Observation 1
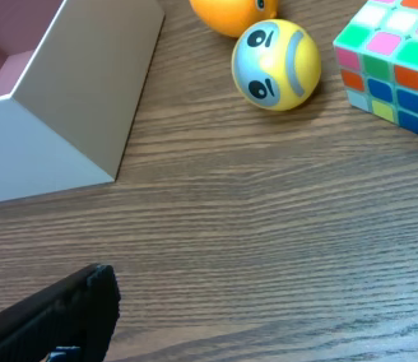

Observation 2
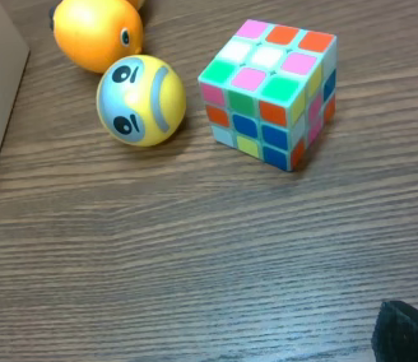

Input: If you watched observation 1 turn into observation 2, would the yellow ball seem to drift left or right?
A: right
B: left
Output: B
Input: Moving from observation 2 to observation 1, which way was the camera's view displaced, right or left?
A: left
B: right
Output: A
